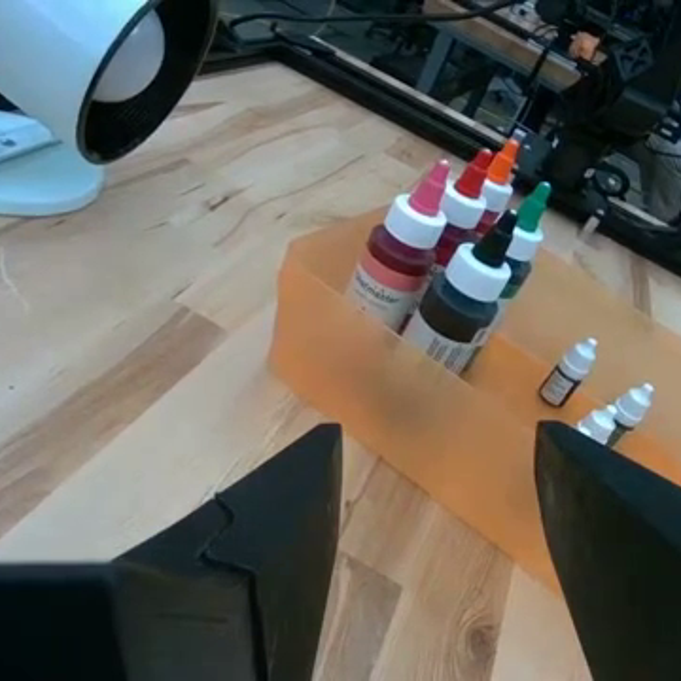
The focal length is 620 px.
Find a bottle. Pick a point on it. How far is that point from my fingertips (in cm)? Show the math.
Where the fingertips would meet: at (445, 453), depth ~ 11.0 cm
Bottle: at (398, 256), depth ~ 30.8 cm
Forward = object depth - fingertip depth = 30.8 - 11.0 = 19.8 cm
Right of the fingertips ~ -0.5 cm
Down from the fingertips ~ -6.4 cm
Straight-line distance = sqrt(forward**2 + right**2 + down**2) = sqrt(19.8**2 + (-0.5)**2 + (-6.4)**2) = 20.8 cm
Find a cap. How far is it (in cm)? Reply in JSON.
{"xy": [634, 403], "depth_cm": 35.7}
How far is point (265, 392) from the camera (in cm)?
31.7
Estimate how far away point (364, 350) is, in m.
0.29
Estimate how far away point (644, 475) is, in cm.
8.1
